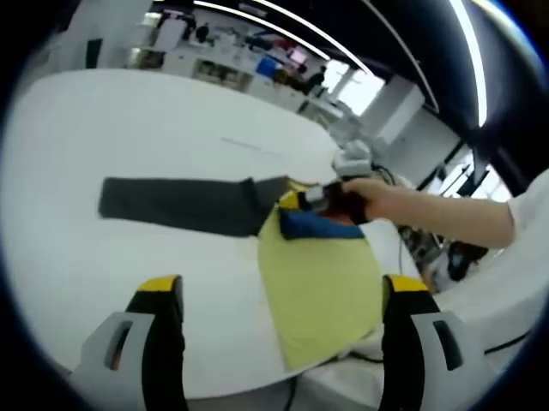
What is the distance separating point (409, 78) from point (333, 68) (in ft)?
12.434

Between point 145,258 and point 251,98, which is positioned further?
point 251,98

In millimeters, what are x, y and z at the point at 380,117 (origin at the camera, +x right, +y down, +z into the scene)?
(2338, -1965, 3532)

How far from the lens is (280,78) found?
2035 millimetres

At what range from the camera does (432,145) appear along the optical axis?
10.592 feet

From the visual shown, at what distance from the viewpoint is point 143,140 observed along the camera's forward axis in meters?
0.325

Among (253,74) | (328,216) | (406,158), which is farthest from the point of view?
(406,158)

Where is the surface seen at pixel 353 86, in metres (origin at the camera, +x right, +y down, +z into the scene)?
(2.627, -4.175, 5.295)

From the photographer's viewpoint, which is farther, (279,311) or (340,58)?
(340,58)

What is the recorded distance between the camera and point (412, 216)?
0.770 feet

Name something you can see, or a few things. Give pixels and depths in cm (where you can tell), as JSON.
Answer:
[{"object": "white table", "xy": [129, 111]}, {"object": "blue sleeve", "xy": [322, 227], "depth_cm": 44.0}]

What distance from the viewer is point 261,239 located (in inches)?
12.93

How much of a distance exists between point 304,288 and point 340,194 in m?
0.178

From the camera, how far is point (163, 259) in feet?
0.689

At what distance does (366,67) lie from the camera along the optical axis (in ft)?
13.857

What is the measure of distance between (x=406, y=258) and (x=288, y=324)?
2.003 ft

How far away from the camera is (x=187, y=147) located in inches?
15.38

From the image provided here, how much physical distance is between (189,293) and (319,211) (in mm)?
255
